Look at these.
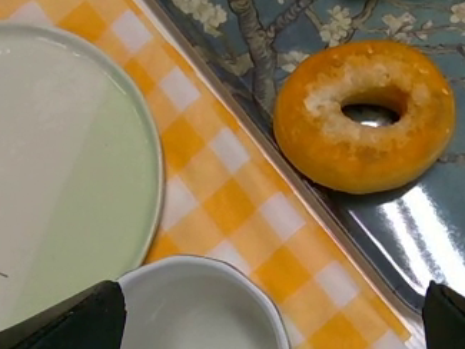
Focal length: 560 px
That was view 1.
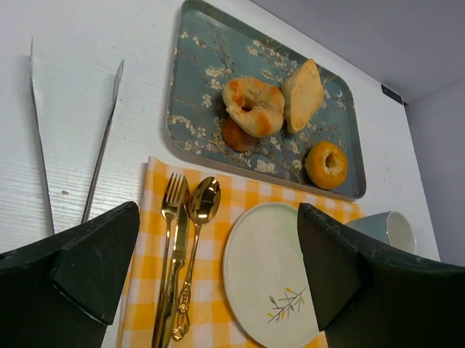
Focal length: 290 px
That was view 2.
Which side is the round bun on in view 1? Right
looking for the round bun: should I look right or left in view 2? Right
